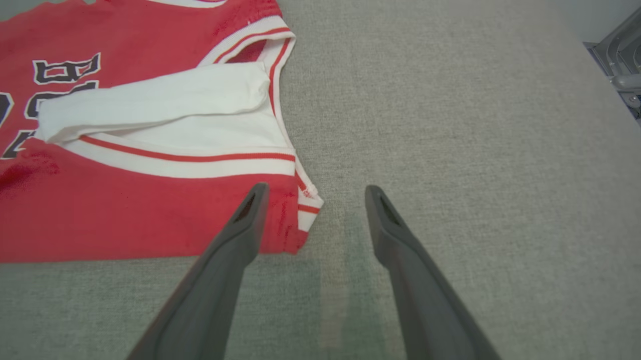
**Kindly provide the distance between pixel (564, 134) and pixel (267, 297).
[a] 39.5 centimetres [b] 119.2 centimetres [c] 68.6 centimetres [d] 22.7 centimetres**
[d] 22.7 centimetres

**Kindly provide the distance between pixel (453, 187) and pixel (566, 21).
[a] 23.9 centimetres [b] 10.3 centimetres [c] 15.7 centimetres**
[a] 23.9 centimetres

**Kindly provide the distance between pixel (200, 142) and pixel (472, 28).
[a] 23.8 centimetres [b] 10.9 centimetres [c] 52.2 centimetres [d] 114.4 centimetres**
[a] 23.8 centimetres

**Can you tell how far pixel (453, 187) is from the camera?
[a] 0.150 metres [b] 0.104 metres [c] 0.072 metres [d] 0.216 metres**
[a] 0.150 metres

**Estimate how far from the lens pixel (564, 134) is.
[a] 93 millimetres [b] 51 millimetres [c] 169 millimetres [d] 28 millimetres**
[c] 169 millimetres

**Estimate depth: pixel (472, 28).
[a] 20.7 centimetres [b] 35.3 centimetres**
[a] 20.7 centimetres

